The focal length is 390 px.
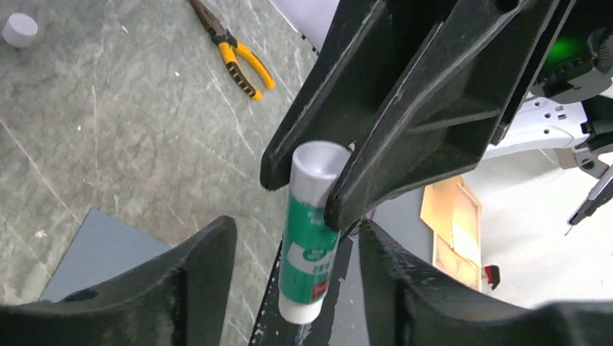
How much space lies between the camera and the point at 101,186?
347mm

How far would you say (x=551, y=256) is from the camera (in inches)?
58.71

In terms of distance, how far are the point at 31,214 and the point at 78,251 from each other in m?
0.044

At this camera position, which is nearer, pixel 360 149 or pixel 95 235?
pixel 360 149

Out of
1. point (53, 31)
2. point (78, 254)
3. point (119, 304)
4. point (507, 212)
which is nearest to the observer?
point (119, 304)

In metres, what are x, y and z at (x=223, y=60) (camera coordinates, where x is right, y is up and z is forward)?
(-0.107, 0.146, 0.509)

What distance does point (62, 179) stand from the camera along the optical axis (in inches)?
12.80

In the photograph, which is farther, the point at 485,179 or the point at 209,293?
the point at 485,179

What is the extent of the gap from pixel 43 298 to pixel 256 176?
0.849 feet

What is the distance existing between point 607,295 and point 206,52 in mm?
1967

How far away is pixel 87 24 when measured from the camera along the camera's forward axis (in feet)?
1.261

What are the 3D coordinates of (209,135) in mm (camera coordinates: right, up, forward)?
(-112, 44, 457)

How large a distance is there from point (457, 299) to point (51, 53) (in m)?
0.398

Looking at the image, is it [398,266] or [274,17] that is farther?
[274,17]

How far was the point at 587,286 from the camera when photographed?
1.620m

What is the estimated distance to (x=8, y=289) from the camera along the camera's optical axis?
277mm

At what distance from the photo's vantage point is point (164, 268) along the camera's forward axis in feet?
0.304

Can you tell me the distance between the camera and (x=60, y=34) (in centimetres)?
36.1

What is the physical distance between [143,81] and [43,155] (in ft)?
0.426

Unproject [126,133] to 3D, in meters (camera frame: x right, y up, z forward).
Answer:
(-0.174, 0.038, 0.380)

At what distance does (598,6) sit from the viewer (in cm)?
21.2

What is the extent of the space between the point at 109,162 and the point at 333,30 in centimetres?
30.1

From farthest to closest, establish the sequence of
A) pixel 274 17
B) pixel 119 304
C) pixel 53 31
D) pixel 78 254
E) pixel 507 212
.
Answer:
1. pixel 507 212
2. pixel 274 17
3. pixel 53 31
4. pixel 78 254
5. pixel 119 304
